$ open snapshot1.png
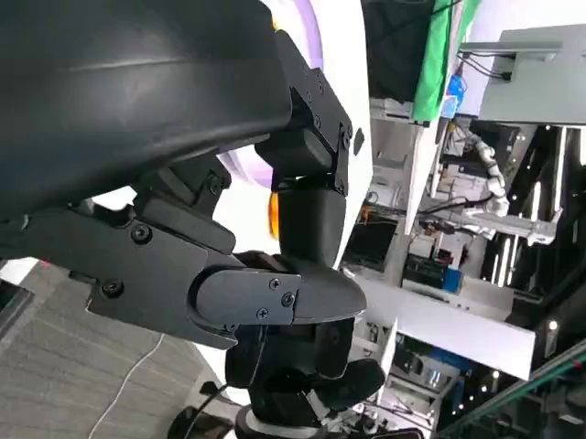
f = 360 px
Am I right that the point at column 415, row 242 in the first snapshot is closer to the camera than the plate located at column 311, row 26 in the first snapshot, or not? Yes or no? no
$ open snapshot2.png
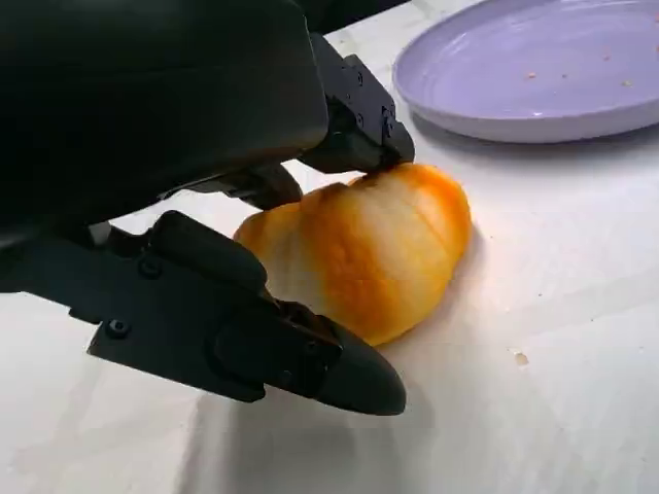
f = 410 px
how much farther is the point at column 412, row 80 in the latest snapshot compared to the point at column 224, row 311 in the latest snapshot ~0.19 meters
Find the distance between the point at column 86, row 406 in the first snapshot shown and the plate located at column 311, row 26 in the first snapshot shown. ~1.59 meters
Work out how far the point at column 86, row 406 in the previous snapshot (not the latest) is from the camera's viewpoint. ~1.37 meters
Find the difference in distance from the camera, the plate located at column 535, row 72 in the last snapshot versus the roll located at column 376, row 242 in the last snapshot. ~0.12 meters
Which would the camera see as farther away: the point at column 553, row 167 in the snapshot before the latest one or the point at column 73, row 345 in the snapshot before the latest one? the point at column 553, row 167 in the snapshot before the latest one
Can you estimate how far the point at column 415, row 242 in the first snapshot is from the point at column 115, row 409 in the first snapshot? ~4.38 meters
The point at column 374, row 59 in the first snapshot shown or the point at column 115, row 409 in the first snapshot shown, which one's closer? the point at column 374, row 59 in the first snapshot shown
